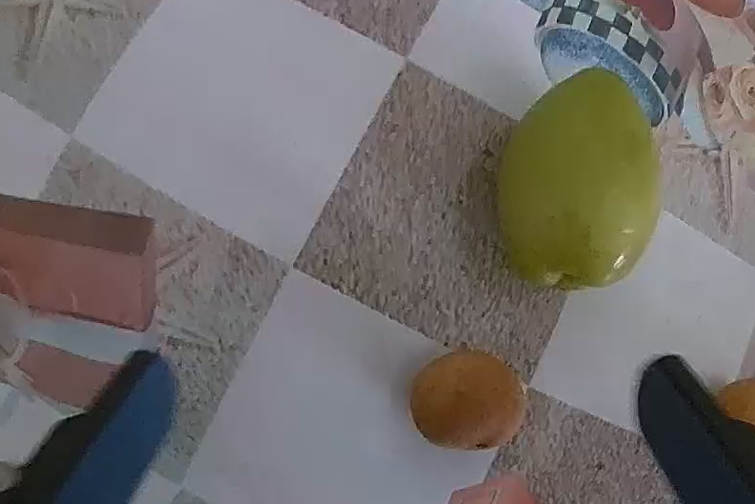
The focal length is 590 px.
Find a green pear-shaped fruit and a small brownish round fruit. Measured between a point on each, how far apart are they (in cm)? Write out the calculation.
Green pear-shaped fruit: at (578, 181), depth ≈ 11.8 cm
Small brownish round fruit: at (466, 400), depth ≈ 12.0 cm
Difference in the image plane ≈ 5.2 cm
Depth difference = 12.0 - 11.8 = 0.2 cm
Distance = sqrt(difference in the image plane^2 + depth difference^2) = sqrt(5.2^2 + 0.2^2) = 5.2 cm
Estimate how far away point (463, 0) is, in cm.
15.9
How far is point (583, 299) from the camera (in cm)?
14.8
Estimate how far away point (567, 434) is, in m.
0.140
